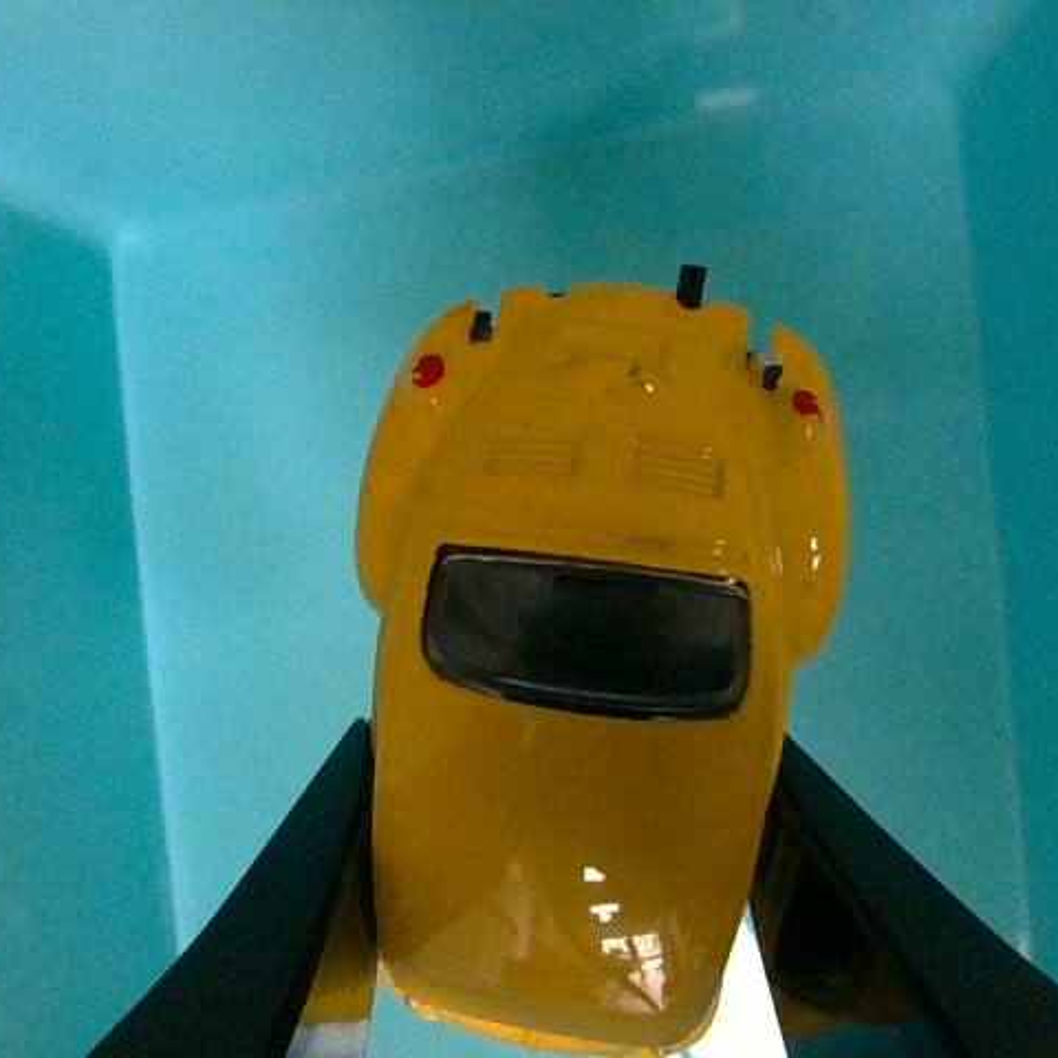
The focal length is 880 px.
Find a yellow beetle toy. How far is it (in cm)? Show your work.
Position in the image: (587, 730)
Edges: (377, 648), (790, 681)
Size in pixels = sqrt((790 - 377)^2 + (681 - 648)^2) = 414 px
Physical size ≈ 3.5 cm
Depth = focal length * physical size / size in pixels = 880 * 3.5 / 414 = 7.4 cm
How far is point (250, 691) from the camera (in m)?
0.241
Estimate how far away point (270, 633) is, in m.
0.239
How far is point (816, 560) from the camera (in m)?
0.077
